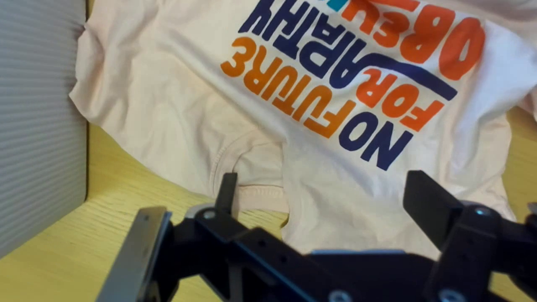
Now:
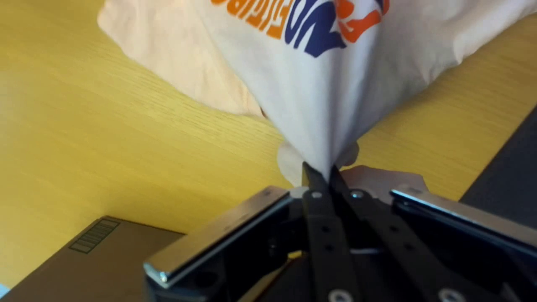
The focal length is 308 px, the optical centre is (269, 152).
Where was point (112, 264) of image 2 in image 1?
out of view
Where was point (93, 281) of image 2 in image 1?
out of view
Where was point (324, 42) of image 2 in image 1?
moved
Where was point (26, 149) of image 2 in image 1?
out of view
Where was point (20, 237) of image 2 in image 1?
out of view
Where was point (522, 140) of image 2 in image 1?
out of view
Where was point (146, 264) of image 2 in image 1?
on the gripper
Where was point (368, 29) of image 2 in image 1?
moved
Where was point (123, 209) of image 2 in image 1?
out of view
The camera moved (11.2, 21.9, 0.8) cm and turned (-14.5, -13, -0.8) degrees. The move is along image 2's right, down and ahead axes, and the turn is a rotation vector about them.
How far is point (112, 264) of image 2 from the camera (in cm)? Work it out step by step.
Same point in image 1: out of view, so can't triangulate
Depth: about 44.1 cm
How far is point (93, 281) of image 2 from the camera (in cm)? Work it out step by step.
Same point in image 1: out of view, so can't triangulate
Depth: about 40.9 cm
